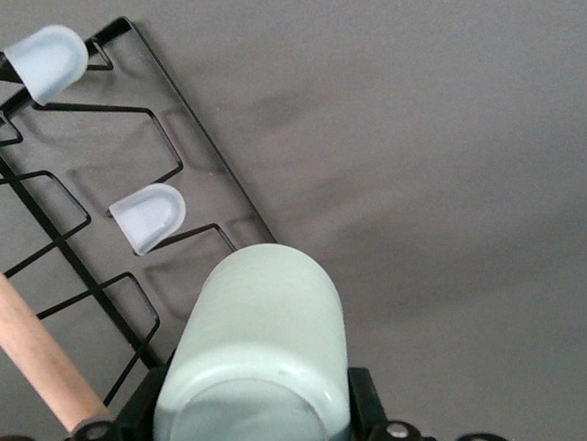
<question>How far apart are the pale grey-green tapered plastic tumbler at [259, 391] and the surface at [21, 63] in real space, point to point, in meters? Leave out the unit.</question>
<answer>0.132</answer>
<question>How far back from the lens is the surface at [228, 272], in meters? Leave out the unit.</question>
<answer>0.192</answer>
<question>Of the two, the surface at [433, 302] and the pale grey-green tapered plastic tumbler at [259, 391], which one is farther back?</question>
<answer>surface at [433, 302]</answer>
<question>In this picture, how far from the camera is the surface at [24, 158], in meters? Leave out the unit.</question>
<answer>0.299</answer>
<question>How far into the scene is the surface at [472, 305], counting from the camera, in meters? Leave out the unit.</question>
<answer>0.336</answer>
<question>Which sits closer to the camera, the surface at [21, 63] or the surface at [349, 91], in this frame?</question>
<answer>surface at [21, 63]</answer>
